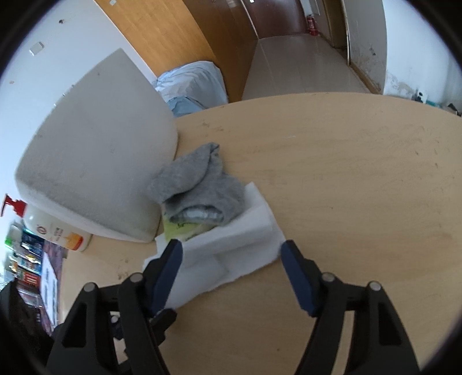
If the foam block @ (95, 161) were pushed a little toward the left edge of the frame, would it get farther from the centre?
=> Yes
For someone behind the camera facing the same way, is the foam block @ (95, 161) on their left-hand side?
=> Yes
